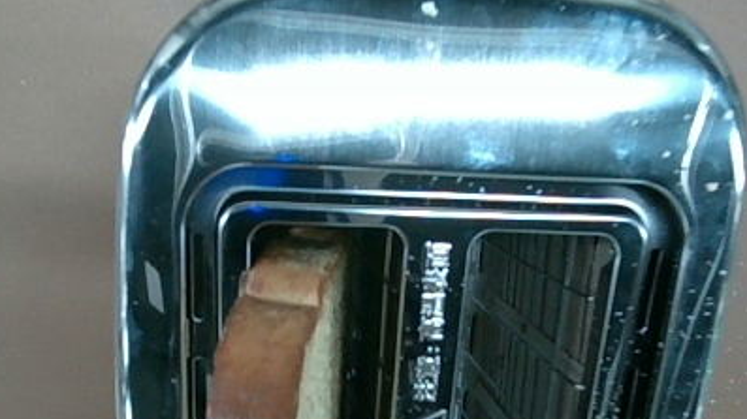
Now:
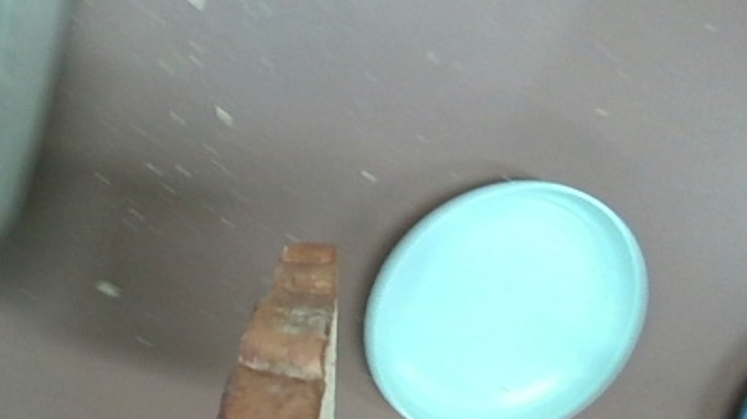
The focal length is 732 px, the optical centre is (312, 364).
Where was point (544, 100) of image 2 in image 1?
out of view
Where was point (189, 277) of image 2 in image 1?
out of view
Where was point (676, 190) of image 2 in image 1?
out of view
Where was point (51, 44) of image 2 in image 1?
hidden
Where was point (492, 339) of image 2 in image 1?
out of view
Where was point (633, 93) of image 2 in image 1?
out of view
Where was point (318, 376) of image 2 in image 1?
moved
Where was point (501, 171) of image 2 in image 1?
out of view
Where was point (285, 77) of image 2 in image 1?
out of view
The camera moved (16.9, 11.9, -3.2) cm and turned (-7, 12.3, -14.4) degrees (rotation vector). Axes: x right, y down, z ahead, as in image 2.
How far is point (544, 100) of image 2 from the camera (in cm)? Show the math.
Match in image 1: out of view, so can't triangulate
Depth ≈ 46.1 cm
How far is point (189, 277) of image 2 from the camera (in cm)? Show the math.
Match in image 1: out of view, so can't triangulate
Depth ≈ 48.2 cm
